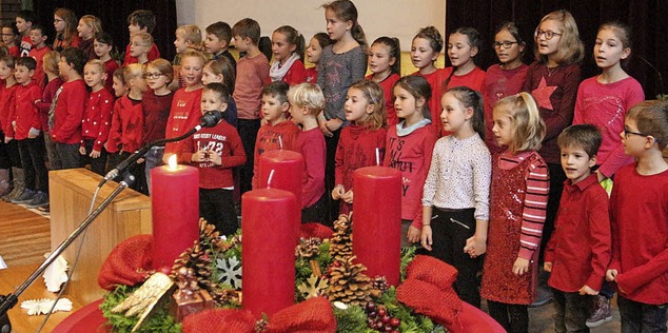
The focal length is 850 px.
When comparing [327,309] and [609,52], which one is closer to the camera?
[327,309]

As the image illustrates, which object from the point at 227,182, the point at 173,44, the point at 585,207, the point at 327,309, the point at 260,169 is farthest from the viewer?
the point at 173,44

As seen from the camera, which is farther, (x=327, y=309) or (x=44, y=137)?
(x=44, y=137)

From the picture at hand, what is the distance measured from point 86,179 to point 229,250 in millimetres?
1180

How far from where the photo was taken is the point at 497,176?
2.94 meters

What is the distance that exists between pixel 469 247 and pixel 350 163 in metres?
0.69

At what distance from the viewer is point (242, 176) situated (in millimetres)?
5040

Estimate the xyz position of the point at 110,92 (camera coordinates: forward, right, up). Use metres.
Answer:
(5.43, -1.43, 0.47)

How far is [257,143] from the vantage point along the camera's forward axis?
3813 mm

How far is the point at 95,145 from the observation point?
202 inches

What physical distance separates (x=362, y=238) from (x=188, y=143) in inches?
107

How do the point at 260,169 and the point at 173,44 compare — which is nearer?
the point at 260,169

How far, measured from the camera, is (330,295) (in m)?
1.19

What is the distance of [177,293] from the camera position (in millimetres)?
1189

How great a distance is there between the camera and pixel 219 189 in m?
3.90

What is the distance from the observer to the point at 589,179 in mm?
2731

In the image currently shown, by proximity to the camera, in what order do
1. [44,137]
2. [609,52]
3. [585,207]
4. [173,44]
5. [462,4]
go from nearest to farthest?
[585,207], [609,52], [462,4], [44,137], [173,44]

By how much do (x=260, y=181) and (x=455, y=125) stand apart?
1782 millimetres

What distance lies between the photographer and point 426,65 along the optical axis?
401cm

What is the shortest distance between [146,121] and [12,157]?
218 centimetres

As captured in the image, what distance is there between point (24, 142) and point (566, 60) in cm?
402

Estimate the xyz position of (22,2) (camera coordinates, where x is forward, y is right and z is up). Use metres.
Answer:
(9.35, -3.42, 1.80)

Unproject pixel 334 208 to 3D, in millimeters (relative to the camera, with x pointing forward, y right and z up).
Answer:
(4543, 3, -222)
